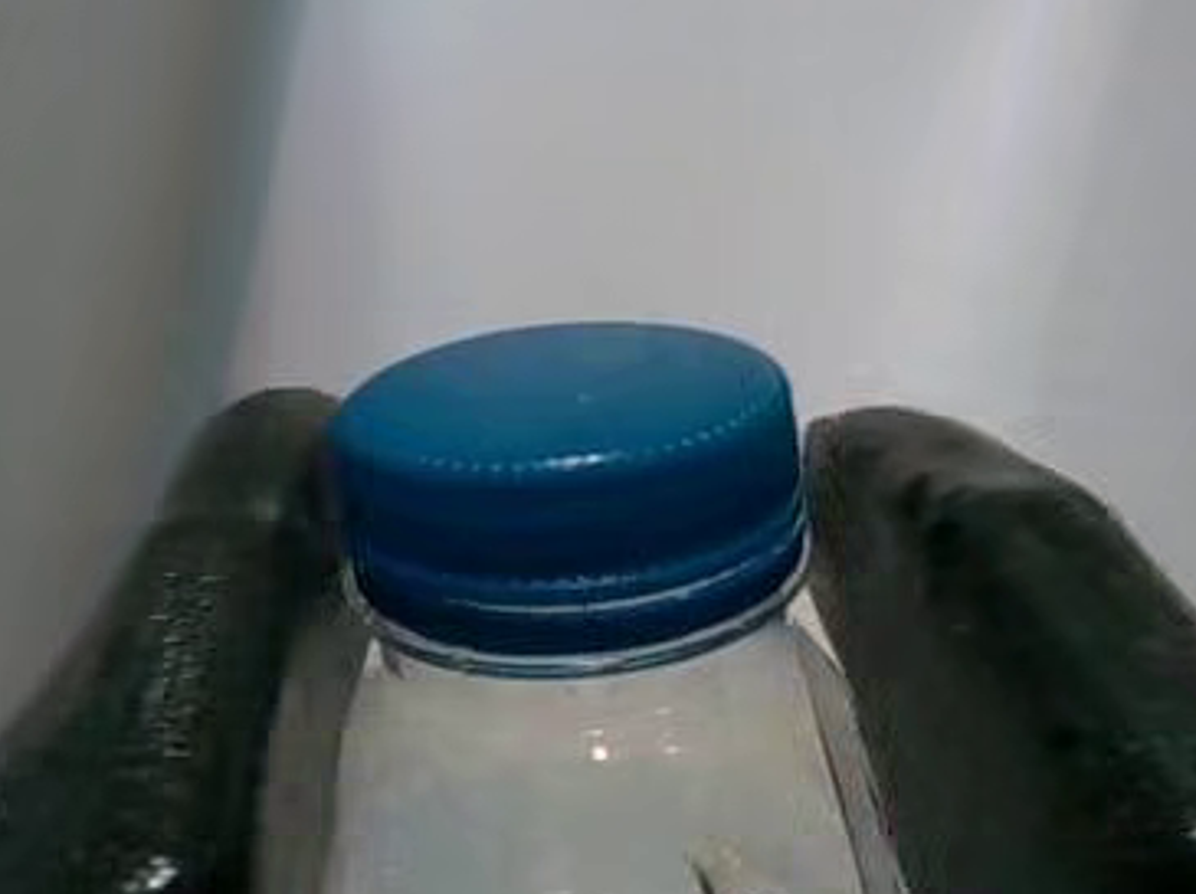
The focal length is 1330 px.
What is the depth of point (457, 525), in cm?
7.5
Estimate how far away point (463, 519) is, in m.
0.075
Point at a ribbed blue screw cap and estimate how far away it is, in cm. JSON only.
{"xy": [561, 492], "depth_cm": 7.4}
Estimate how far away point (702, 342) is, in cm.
9.2
